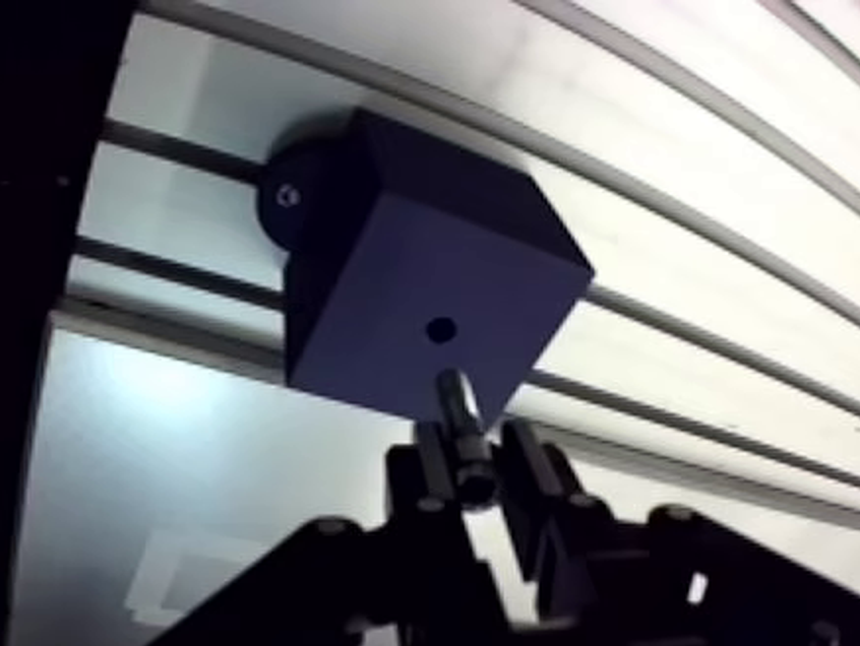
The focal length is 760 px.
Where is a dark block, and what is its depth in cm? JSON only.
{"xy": [437, 274], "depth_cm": 22.0}
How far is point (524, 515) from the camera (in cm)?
15.0
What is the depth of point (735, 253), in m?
0.307
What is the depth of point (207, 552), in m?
0.388
